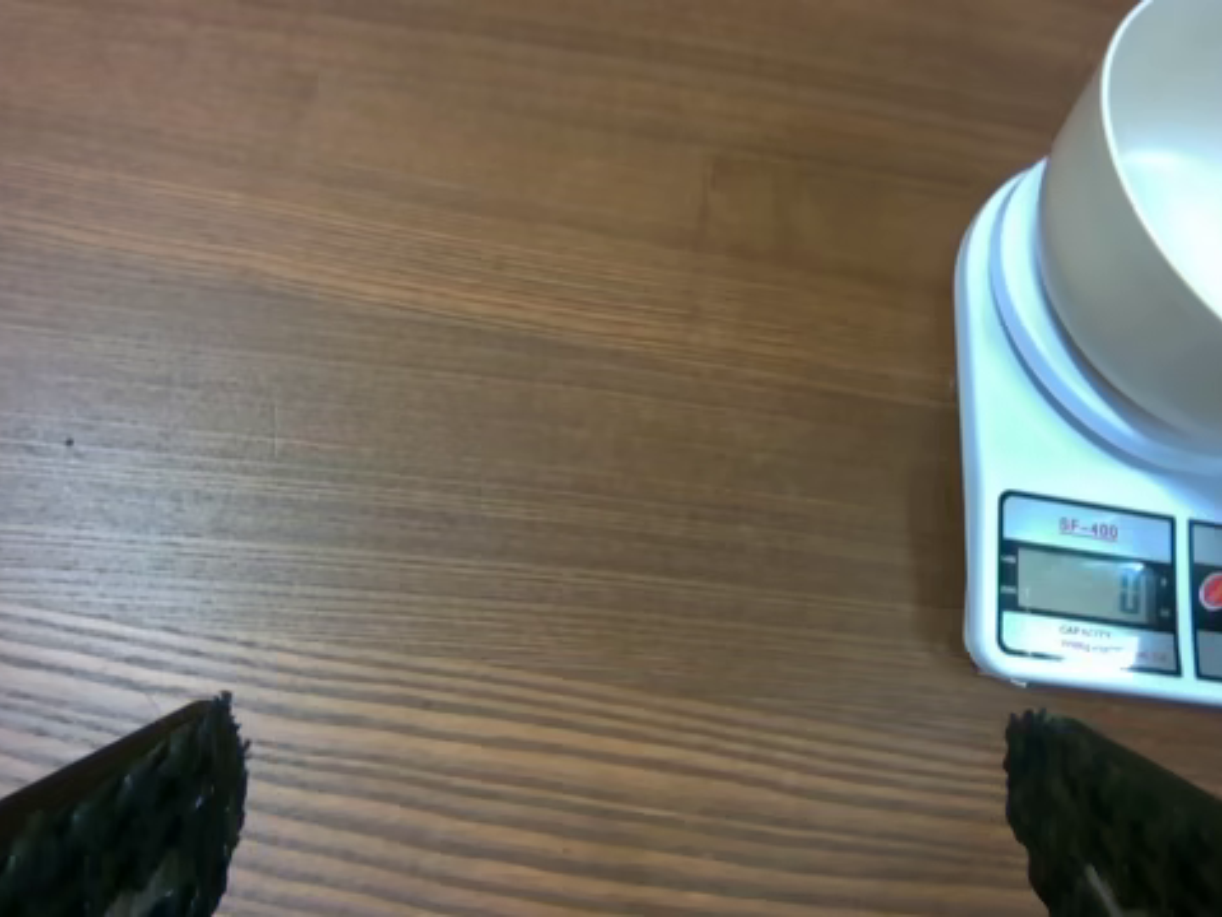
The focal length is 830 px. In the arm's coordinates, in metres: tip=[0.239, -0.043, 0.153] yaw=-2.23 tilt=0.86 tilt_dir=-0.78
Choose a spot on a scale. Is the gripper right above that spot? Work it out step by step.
Scale: pixel (1167, 561)
Going straight down, the gripper lands at: (563, 783)
Error right in the picture ≈ 0.205 m
Error up in the picture ≈ 0.074 m
Picture right, in the arm's axes = (cos(yaw), sin(yaw)) = (cos(-2.23), sin(-2.23)) = (-0.612, -0.790)
Picture up, in the arm's axes = (-sin(yaw), cos(yaw)) = (0.790, -0.612)
Move = error right × picture right + error up × picture up = 0.205 × (-0.612, -0.790) + 0.074 × (0.790, -0.612) = (-0.067, -0.207) m
Goal = tip + move = (0.239, -0.043) + (-0.067, -0.207) = (0.172, -0.250) m
Length of the move = √((-0.067)² + (-0.207)²) = 0.218 m
Lined up (within 0.02 m)? 0.218 ≥ 0.02, so no
